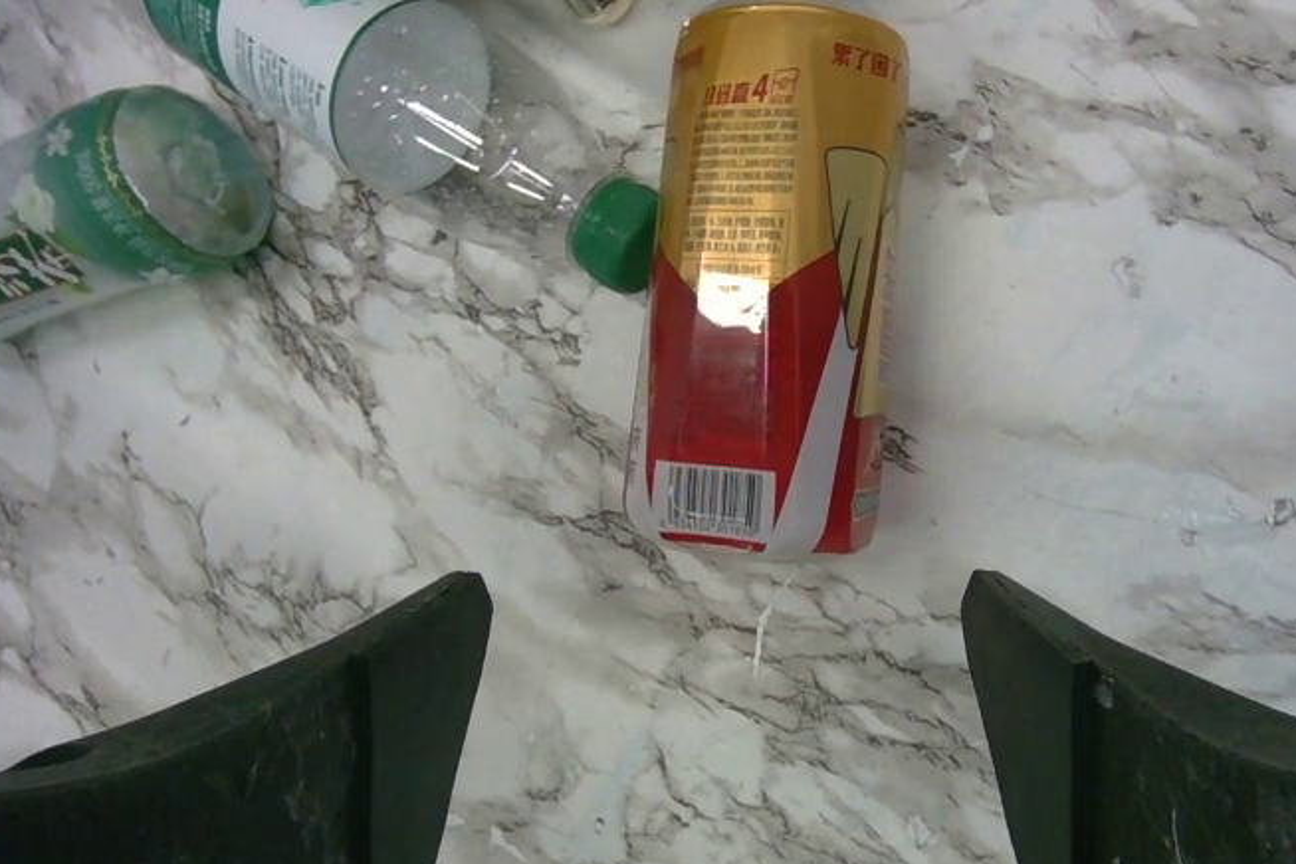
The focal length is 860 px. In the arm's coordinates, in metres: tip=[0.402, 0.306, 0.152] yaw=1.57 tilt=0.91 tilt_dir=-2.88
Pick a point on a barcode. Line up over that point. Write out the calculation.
Barcode: at (720, 500)
Going straight down, the gripper lands at: (818, 552)
Error right in the image ≈ -0.023 m
Error up in the image ≈ 0.013 m
Image right, in the arm's axes = (cos(yaw), sin(yaw)) = (cos(1.57), sin(1.57)) = (0.001, 1.000)
Image up, in the arm's axes = (-sin(yaw), cos(yaw)) = (-1.000, 0.001)
Move = error right × image right + error up × image up = -0.023 × (0.001, 1.000) + 0.013 × (-1.000, 0.001) = (-0.013, -0.023) m
Target = tip + move = (0.402, 0.306) + (-0.013, -0.023) = (0.389, 0.283) m
Length of the move = √((-0.013)² + (-0.023)²) = 0.026 m
Lined up already (within 0.02 m)? 0.026 ≥ 0.02, so no
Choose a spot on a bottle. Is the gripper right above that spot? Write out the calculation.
Bottle: at (119, 199)
Going straight down, the gripper lands at: (818, 552)
Error right in the image ≈ -0.236 m
Error up in the image ≈ 0.112 m
Image right, in the arm's axes = (cos(yaw), sin(yaw)) = (cos(1.57), sin(1.57)) = (0.001, 1.000)
Image up, in the arm's axes = (-sin(yaw), cos(yaw)) = (-1.000, 0.001)
Move = error right × image right + error up × image up = -0.236 × (0.001, 1.000) + 0.112 × (-1.000, 0.001) = (-0.112, -0.236) m
Target = tip + move = (0.402, 0.306) + (-0.112, -0.236) = (0.290, 0.070) m
Length of the move = √((-0.112)² + (-0.236)²) = 0.261 m
Lined up (within 0.02 m)? 0.261 ≥ 0.02, so no
